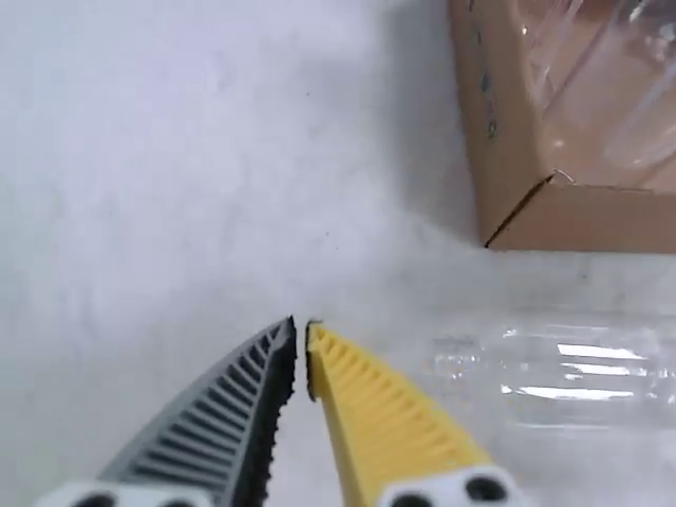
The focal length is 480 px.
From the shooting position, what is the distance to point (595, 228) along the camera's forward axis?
0.17 metres

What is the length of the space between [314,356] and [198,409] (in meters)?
0.04

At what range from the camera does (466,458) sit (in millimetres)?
84

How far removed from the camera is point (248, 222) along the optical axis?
0.19 meters

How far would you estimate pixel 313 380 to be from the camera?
0.12 meters

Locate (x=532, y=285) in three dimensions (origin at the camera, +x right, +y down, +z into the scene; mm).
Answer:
(75, 12, 184)

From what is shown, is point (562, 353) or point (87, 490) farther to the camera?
point (562, 353)

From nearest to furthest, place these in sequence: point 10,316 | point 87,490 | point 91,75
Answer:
point 87,490 < point 10,316 < point 91,75

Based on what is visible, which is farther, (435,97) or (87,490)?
(435,97)

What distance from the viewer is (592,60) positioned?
0.23 meters

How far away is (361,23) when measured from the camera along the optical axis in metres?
0.24

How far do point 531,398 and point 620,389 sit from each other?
3.3 centimetres

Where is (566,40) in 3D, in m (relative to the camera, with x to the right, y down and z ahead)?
(0.112, -0.106, 0.236)

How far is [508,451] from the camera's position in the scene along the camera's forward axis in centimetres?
15.7

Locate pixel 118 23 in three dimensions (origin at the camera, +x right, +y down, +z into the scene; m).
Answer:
(-0.106, -0.111, 0.230)

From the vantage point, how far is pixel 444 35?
24.6cm

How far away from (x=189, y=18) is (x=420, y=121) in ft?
0.41

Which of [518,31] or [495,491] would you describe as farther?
[518,31]

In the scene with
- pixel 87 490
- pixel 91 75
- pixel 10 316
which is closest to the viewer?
pixel 87 490

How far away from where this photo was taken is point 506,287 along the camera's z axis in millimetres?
183

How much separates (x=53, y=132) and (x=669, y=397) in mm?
259

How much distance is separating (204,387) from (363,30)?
0.20 meters

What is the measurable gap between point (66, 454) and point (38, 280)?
0.203ft
